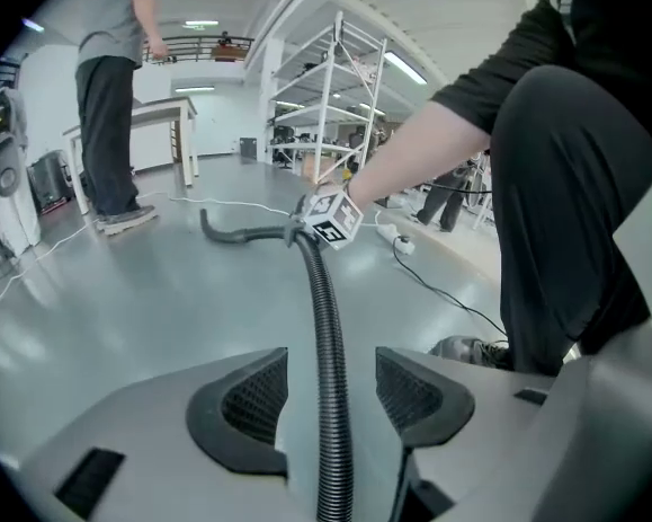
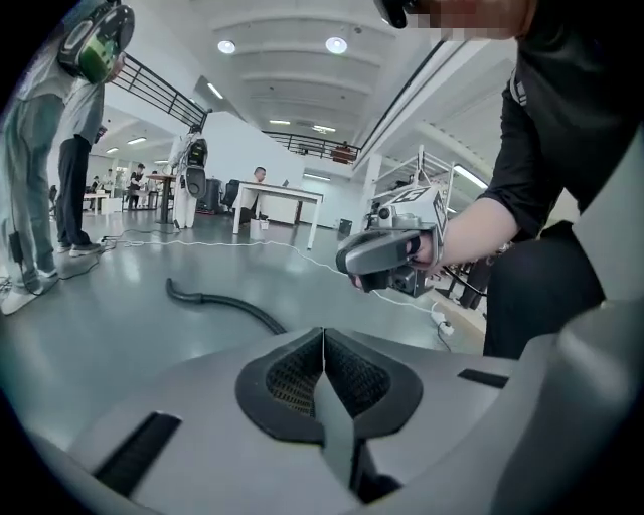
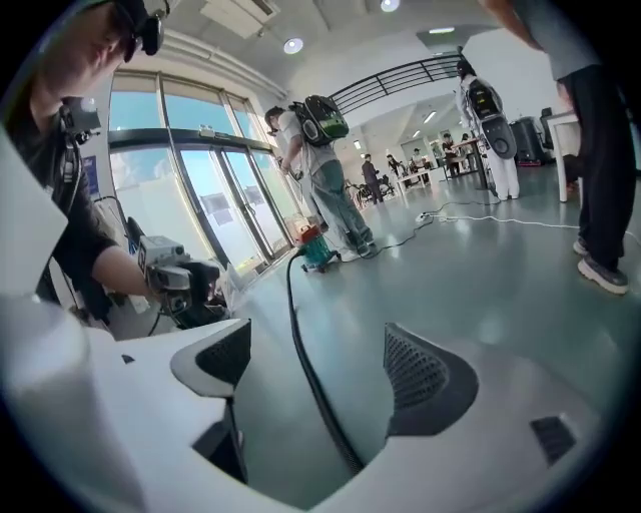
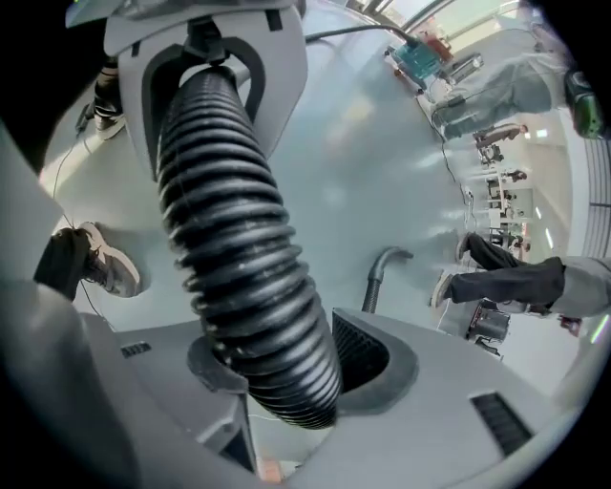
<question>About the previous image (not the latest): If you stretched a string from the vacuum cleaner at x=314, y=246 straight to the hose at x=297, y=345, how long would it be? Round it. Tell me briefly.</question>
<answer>Roughly 96 centimeters.</answer>
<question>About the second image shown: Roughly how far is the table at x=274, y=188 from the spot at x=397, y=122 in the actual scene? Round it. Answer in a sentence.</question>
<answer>I get 247 centimeters.</answer>
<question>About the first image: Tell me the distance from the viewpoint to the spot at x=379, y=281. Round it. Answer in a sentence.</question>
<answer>I'd say 48 centimeters.</answer>
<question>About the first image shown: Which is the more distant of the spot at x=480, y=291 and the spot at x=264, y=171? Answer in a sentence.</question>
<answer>The spot at x=264, y=171 is the more distant one.</answer>
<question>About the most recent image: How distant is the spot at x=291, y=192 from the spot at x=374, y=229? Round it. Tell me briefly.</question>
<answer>Looks like 34 centimeters.</answer>
